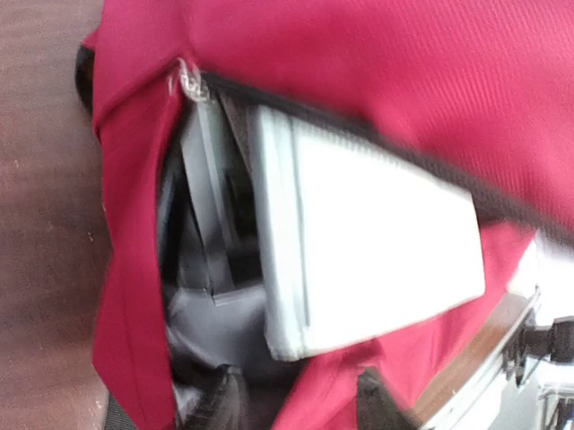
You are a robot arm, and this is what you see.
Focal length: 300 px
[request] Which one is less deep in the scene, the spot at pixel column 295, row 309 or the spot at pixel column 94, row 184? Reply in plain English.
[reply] The spot at pixel column 295, row 309 is nearer.
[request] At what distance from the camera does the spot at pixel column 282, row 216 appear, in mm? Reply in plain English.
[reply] The spot at pixel column 282, row 216 sits about 115 millimetres away.
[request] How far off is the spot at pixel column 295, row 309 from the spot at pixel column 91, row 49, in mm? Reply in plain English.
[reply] Somewhere around 229 millimetres.
